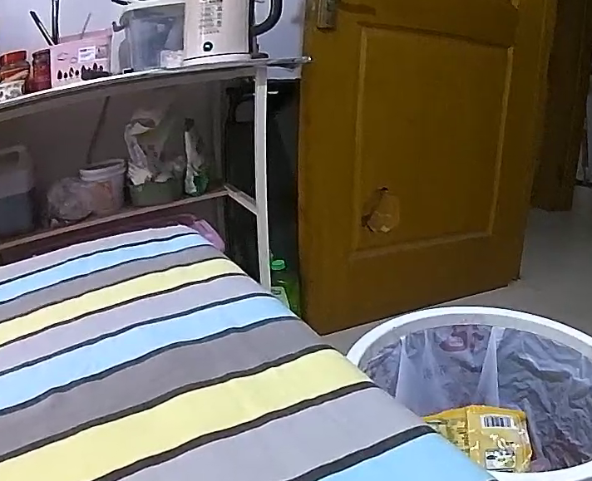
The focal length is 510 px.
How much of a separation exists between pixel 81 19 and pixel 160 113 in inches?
13.04

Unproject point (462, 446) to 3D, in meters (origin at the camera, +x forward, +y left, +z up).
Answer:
(0.408, -0.145, -0.182)

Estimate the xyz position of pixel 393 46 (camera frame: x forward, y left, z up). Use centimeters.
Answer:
(121.5, -21.2, 49.8)

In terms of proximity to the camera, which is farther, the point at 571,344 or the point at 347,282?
the point at 347,282

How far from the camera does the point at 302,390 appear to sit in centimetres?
28.5

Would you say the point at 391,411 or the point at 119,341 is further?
the point at 119,341

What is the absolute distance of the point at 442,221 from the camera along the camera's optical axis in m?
1.451

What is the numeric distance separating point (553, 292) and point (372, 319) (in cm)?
70.0

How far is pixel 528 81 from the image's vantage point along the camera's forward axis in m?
1.433

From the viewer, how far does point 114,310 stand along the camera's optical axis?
407 millimetres

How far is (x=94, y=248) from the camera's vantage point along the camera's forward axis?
558mm

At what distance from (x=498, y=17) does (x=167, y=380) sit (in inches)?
54.98

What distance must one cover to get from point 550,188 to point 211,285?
2.696 m

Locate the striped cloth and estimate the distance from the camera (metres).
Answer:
[53, 414], 0.277 metres

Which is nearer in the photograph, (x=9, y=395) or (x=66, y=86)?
(x=9, y=395)

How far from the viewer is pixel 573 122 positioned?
2.628 metres

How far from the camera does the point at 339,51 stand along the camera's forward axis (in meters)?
1.164

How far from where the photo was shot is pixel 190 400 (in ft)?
0.924
